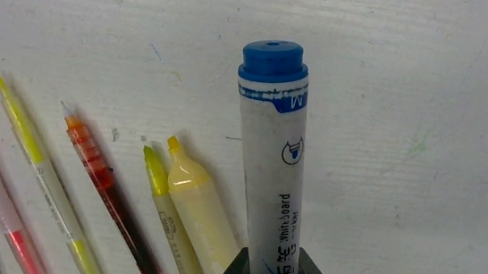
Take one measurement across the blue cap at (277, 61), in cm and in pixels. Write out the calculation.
Physical size ≈ 1.2 cm
Edges: (244, 61), (302, 61)
Size in pixels = 302 − 244 = 58 px
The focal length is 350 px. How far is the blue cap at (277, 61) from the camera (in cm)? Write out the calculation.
Depth = focal length × physical size ÷ size in pixels = 350 × 1.2 ÷ 58 = 7.2 cm
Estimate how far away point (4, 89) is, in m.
0.171
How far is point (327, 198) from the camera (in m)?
0.188
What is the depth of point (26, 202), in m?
0.200
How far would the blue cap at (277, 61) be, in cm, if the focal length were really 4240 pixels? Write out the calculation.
Depth = focal length × physical size ÷ size in pixels = 4240 × 1.2 ÷ 58 = 87.7 cm
